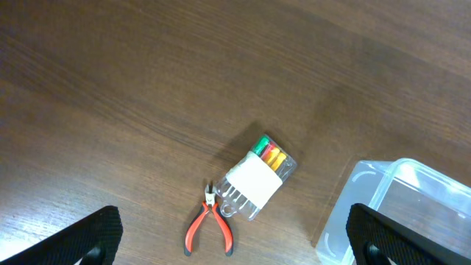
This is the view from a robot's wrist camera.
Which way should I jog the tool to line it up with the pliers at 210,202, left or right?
Going by the photo, left.
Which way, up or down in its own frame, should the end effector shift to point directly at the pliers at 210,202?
The gripper should go down.
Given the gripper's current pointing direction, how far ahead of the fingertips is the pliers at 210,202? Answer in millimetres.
The pliers at 210,202 is 201 millimetres ahead.
